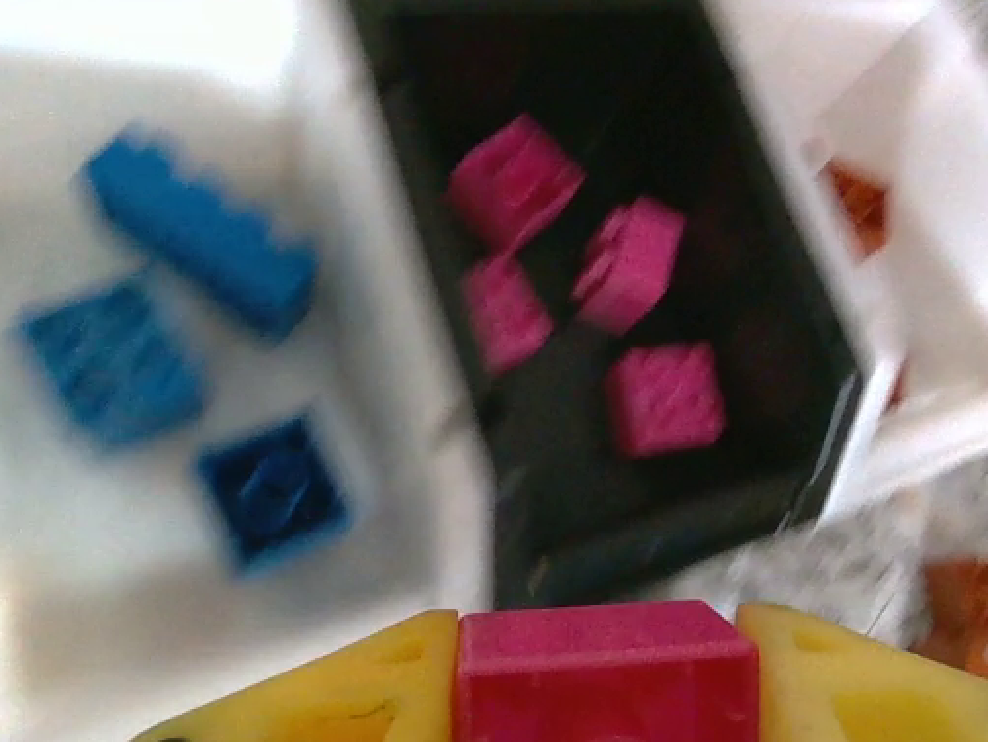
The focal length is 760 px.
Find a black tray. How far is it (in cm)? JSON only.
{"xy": [531, 77], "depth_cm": 25.1}
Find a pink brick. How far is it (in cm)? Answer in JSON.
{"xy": [605, 684], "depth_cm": 7.1}
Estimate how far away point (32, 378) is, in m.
0.210
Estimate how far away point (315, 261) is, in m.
0.220
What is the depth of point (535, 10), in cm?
22.2
